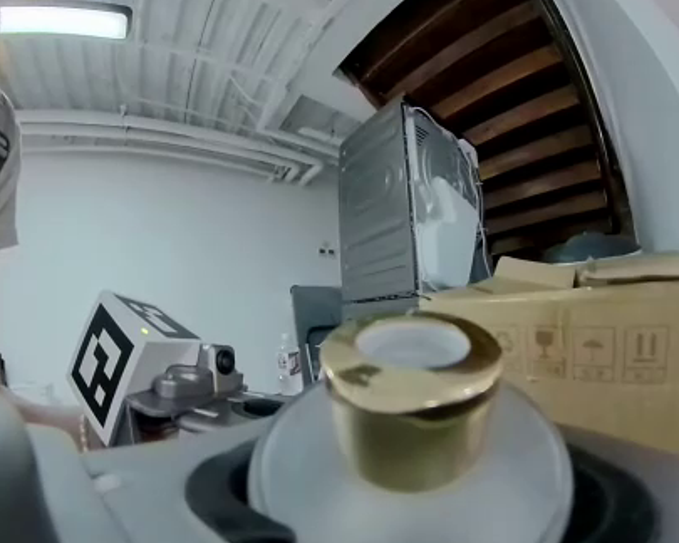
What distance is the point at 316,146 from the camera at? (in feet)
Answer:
approx. 7.4 feet
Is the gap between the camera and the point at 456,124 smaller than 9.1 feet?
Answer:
yep
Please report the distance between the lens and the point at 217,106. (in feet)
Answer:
approx. 6.8 feet
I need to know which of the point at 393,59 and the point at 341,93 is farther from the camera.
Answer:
the point at 341,93
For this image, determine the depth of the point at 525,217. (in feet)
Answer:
approx. 5.8 feet
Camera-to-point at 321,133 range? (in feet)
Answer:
approx. 7.0 feet
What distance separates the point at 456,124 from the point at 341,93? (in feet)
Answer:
approx. 2.8 feet
